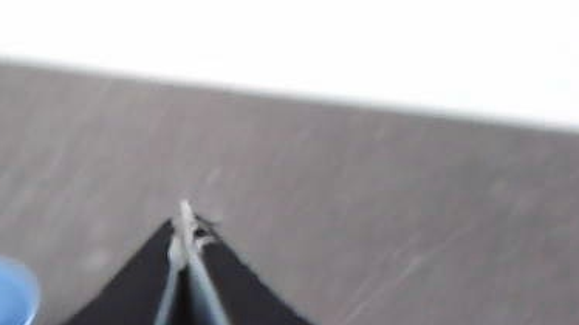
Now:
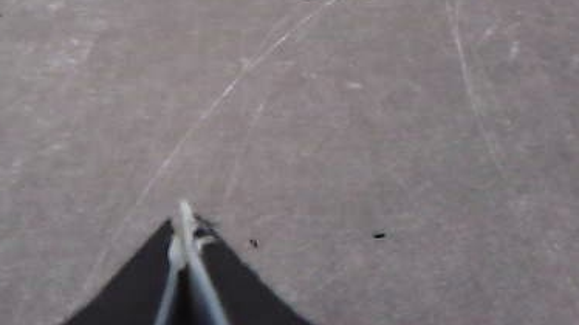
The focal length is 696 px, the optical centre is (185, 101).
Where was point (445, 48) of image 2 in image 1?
out of view
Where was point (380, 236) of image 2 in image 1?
out of view
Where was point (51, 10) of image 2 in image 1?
hidden
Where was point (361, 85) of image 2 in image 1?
out of view
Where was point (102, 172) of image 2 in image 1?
out of view
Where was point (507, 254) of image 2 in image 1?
out of view
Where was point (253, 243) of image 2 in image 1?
out of view
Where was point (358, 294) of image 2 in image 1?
out of view
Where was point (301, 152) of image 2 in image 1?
out of view
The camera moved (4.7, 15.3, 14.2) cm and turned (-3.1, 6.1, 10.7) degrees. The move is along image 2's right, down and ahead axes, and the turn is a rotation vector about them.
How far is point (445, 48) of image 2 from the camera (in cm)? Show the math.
Same point in image 1: out of view, so can't triangulate
Depth by eye ~ 41.3 cm
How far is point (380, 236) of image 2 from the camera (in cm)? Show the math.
Same point in image 1: out of view, so can't triangulate
Depth by eye ~ 29.2 cm
